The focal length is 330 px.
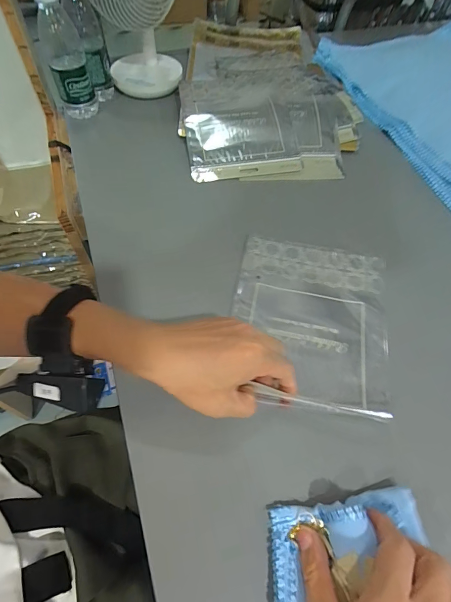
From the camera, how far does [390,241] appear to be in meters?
0.590

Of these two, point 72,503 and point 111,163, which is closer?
point 72,503

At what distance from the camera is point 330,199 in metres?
0.573

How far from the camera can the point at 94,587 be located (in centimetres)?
31.1

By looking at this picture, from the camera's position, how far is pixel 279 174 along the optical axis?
1.725 feet

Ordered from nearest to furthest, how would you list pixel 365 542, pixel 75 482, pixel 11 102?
pixel 365 542
pixel 75 482
pixel 11 102

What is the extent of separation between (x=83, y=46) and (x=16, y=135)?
0.716 ft

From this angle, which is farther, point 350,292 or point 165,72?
point 165,72

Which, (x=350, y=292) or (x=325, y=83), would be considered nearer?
(x=350, y=292)

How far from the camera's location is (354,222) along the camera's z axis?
59.4 cm

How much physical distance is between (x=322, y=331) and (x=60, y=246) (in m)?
0.559

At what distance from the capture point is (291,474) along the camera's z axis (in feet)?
1.026

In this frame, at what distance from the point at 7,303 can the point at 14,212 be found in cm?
41.6

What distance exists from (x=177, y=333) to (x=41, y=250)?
1.742 feet

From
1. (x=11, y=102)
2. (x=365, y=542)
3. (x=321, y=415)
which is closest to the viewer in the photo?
(x=365, y=542)

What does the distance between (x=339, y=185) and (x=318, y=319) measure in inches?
10.89

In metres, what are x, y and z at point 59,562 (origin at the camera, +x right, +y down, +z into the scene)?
(-0.154, 0.244, 0.310)

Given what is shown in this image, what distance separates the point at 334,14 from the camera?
2.775 feet

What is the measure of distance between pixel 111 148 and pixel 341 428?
609mm

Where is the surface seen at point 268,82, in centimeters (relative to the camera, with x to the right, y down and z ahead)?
(8.2, -41.8, 63.7)

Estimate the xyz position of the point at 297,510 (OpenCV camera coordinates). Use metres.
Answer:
(0.061, 0.178, 0.282)

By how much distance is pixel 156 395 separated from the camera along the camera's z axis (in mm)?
338

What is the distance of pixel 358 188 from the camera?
55.1 cm
